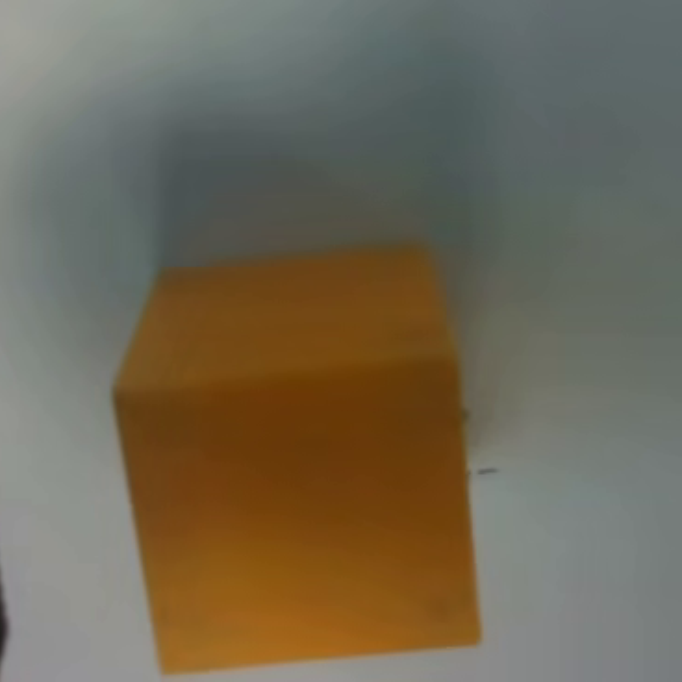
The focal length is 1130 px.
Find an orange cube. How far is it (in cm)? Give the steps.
Location: (288, 386)
Edge pixels: (128, 474), (461, 442)
Size in the image = √((461 - 128)² + (474 - 442)²) = 335 px
Physical size ≈ 3.5 cm
Depth = focal length × physical size / size in the image = 1130 × 3.5 / 335 = 11.8 cm
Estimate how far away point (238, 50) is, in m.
0.138
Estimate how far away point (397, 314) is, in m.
0.129
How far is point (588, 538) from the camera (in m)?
0.157
